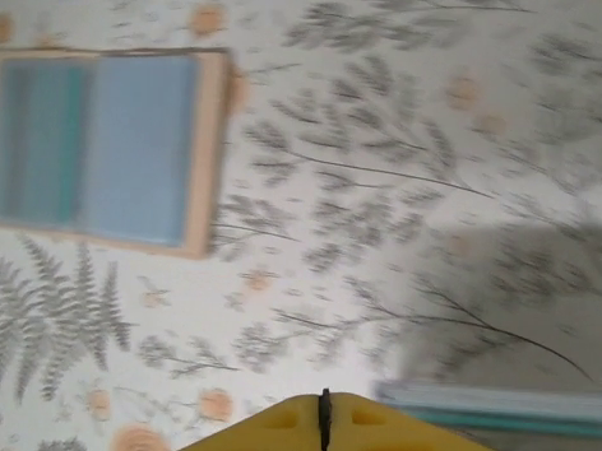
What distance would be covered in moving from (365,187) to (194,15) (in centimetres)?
12.8

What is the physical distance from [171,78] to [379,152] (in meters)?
0.12

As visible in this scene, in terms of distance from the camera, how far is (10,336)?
30.2cm

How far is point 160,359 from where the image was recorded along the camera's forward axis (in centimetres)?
26.9

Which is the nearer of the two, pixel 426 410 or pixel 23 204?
pixel 426 410

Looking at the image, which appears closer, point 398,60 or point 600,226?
point 600,226

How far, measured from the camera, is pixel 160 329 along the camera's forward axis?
0.27 m

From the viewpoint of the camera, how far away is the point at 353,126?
0.23m

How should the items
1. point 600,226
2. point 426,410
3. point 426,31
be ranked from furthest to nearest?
point 426,31
point 600,226
point 426,410

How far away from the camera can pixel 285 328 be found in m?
0.24

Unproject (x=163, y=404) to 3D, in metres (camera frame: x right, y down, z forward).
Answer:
(-0.073, 0.096, 0.268)

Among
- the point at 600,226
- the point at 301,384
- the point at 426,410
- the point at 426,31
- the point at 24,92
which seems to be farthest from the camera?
the point at 24,92

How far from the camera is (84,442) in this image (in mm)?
285

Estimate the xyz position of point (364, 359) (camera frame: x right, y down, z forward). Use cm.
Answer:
(3.0, 6.3, 23.3)

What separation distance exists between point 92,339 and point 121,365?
2.3 centimetres

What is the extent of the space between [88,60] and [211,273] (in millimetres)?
138

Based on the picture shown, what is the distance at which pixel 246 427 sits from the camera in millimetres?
77

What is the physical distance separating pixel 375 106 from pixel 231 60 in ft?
0.26

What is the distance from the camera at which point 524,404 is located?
0.14 m

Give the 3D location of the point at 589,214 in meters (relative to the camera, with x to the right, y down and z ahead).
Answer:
(0.120, -0.005, 0.202)

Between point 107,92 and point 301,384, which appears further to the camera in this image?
point 107,92

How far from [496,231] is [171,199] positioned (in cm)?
15.9

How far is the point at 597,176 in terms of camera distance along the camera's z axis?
20.1 centimetres
